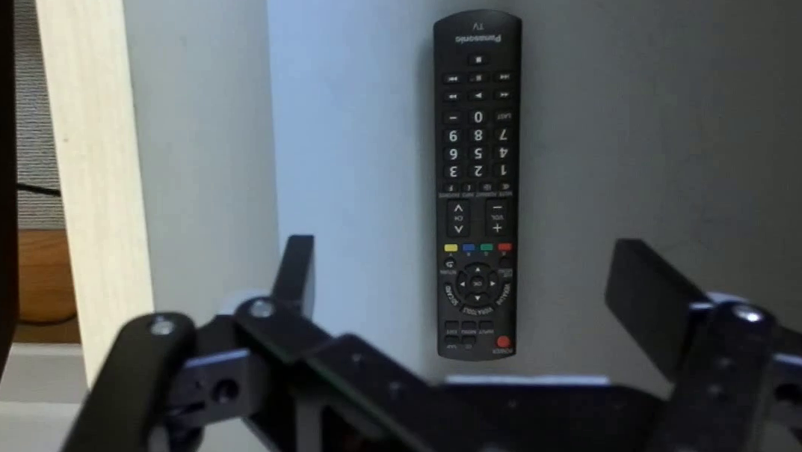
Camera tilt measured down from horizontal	74°
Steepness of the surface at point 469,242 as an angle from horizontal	0°
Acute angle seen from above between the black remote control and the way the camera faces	1°
